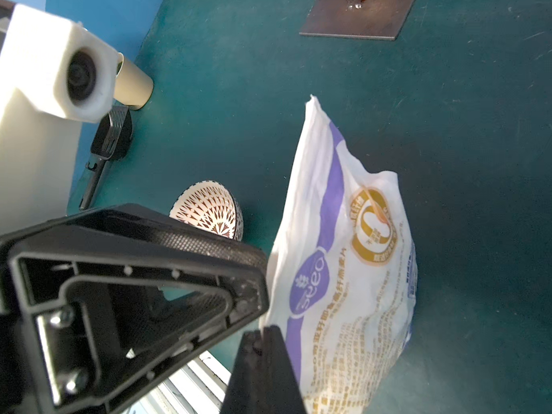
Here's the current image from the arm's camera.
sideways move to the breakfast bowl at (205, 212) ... Left: 62 mm.
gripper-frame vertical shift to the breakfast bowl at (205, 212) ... Down: 89 mm.
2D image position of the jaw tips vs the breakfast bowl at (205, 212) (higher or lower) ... Lower.
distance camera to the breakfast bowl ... 365 mm.
